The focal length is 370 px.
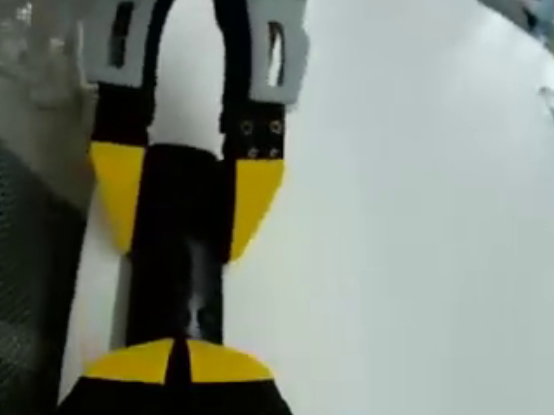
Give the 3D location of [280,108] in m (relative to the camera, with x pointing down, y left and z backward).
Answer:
(-0.038, -0.002, -0.141)

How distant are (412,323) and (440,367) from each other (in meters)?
0.033

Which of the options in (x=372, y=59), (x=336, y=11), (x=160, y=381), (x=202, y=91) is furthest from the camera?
(x=336, y=11)

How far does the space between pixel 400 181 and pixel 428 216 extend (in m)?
0.030

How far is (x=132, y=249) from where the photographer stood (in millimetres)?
141

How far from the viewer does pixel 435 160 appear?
0.267 metres

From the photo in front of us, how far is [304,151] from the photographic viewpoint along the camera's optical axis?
0.221 metres

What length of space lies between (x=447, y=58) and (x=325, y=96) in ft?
0.812

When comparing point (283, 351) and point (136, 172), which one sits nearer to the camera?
point (136, 172)

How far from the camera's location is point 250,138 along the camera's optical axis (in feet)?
0.458

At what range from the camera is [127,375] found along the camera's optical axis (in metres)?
0.079

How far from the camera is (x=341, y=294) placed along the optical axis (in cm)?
18.0

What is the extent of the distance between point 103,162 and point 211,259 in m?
0.058

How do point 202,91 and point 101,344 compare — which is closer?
point 101,344

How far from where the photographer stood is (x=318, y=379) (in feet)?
0.505

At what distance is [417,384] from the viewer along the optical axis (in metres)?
0.169

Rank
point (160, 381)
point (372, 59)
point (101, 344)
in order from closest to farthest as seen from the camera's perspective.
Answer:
point (160, 381) < point (101, 344) < point (372, 59)

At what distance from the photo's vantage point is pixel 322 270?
18.3cm

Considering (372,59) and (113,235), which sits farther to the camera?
(372,59)

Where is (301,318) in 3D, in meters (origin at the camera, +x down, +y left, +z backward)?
(0.051, -0.013, -0.166)

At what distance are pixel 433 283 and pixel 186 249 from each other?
0.148m

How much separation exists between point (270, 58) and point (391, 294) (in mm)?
135

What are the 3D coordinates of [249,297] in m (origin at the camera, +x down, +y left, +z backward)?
(0.041, 0.011, -0.162)
